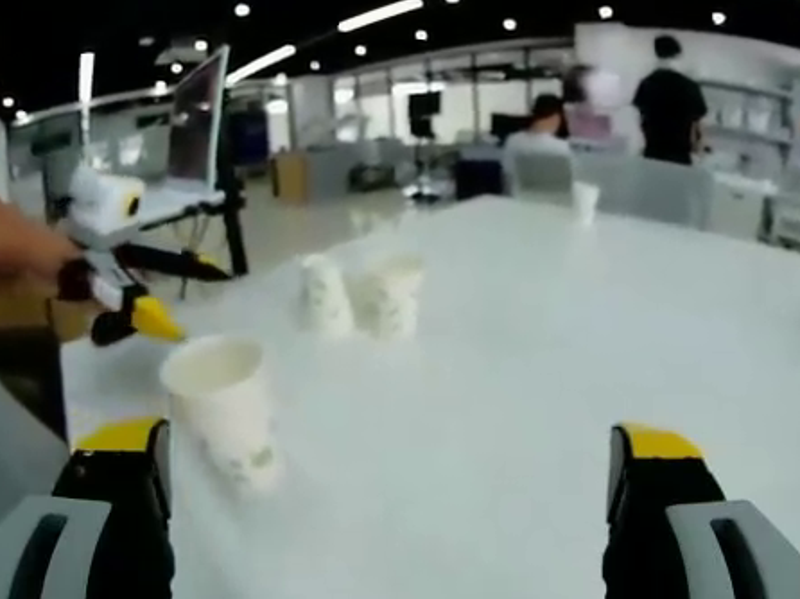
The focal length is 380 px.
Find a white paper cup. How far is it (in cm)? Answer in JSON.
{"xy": [325, 303], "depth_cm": 43.2}
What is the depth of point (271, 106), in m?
5.457
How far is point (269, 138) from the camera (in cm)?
559.2
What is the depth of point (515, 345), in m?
0.391
